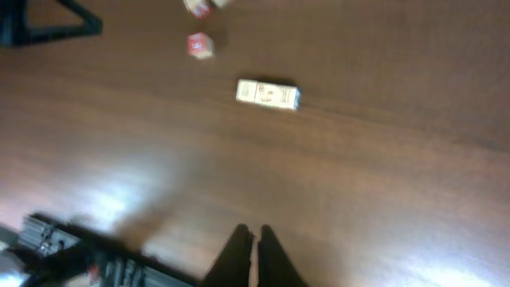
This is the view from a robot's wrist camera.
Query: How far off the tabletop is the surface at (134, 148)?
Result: 0.0 inches
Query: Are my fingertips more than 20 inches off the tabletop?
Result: No
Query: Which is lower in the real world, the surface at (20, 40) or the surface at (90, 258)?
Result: The surface at (90, 258)
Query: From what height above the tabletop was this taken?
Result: 16.0 inches
